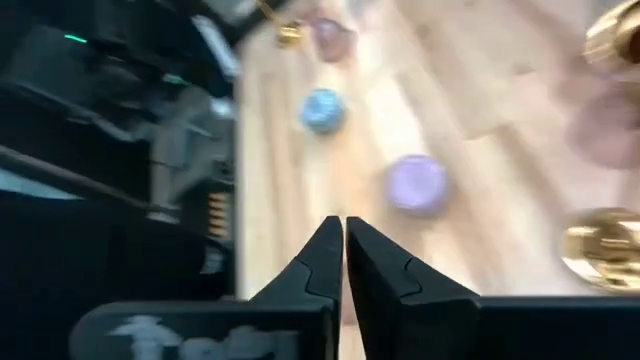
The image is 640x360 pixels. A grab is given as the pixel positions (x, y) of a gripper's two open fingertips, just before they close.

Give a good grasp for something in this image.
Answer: [[395, 216], [451, 165]]

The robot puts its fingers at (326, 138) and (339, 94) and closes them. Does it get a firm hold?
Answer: Yes

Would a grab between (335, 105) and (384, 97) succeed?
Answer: No

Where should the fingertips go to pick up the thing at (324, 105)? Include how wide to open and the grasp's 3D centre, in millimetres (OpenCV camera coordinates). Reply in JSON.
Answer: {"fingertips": [[309, 136], [346, 95]], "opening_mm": 83, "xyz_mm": [13, -96, 495]}

